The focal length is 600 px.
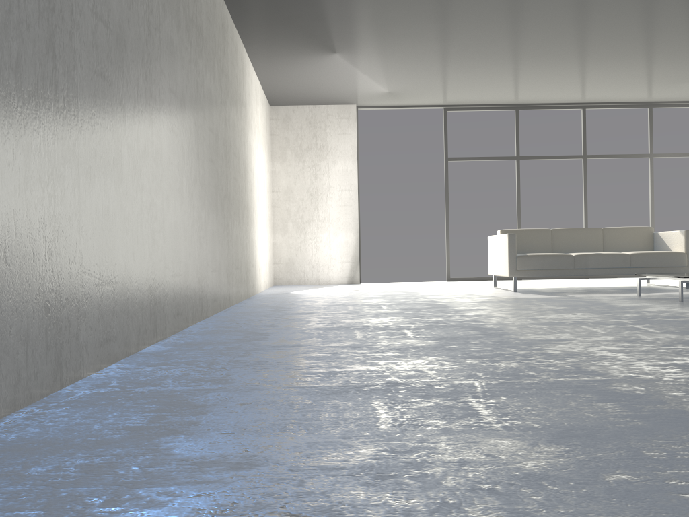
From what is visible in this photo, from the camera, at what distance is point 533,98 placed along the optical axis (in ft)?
26.8

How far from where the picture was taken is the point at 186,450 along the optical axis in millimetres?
1249

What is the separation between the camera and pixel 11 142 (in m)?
1.61

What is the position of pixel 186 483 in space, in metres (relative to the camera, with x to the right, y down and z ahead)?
(-0.28, 0.40, 1.07)

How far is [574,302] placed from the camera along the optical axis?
15.2 feet

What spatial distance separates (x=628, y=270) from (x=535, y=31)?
2.52 meters

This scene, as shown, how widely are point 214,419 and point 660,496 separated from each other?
980mm

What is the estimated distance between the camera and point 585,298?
501 centimetres

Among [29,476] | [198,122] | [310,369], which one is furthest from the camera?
[198,122]

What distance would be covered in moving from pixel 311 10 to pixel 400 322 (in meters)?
3.02

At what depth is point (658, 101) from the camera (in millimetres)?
8464

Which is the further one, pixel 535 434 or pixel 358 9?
pixel 358 9

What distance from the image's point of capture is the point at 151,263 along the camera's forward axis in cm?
280

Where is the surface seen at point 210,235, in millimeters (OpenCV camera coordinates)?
(-932, -161, 4143)

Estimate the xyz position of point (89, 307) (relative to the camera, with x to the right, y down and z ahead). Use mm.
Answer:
(-894, 174, 2096)

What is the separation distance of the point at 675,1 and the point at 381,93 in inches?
141

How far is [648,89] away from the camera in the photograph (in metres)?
7.81

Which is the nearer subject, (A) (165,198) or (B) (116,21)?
(B) (116,21)

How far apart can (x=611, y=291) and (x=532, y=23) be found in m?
2.66

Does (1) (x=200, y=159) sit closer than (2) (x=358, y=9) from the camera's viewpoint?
Yes

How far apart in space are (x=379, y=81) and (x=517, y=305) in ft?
12.5

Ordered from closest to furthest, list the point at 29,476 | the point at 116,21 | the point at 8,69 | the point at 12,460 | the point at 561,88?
the point at 29,476, the point at 12,460, the point at 8,69, the point at 116,21, the point at 561,88

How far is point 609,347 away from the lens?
248 centimetres
